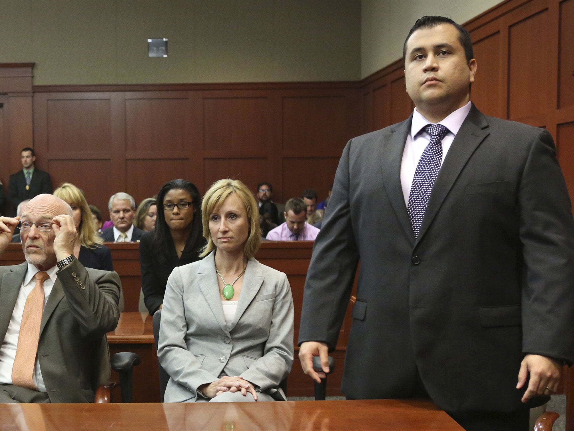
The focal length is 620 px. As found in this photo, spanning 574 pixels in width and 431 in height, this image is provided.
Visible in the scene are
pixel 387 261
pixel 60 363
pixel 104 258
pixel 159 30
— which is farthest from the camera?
pixel 159 30

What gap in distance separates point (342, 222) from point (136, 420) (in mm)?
728

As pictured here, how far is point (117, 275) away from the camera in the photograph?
8.26 ft

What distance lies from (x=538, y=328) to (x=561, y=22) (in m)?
3.98

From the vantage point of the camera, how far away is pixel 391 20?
26.8ft

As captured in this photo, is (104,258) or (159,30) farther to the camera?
(159,30)

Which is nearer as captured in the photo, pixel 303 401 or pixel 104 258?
pixel 303 401

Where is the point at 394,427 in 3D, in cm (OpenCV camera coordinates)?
(23, 45, 133)

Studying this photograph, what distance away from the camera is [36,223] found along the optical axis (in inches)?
94.0

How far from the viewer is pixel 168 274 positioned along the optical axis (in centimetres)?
348

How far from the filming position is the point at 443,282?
150cm

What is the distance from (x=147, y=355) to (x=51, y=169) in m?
7.59

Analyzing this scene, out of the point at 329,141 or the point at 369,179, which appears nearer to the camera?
the point at 369,179

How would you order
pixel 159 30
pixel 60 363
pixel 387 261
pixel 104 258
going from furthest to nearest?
pixel 159 30 > pixel 104 258 > pixel 60 363 > pixel 387 261

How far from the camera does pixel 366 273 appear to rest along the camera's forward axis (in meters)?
1.62

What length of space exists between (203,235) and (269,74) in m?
7.52

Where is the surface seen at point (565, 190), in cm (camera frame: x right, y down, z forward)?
(68, -6, 152)

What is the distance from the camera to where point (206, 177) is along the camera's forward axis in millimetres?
9879

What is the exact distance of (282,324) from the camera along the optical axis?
96.6 inches

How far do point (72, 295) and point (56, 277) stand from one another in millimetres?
227

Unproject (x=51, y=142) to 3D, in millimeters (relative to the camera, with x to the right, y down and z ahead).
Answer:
(-3711, -1148, 9770)

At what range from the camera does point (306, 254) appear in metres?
4.30

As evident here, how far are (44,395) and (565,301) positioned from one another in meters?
1.79
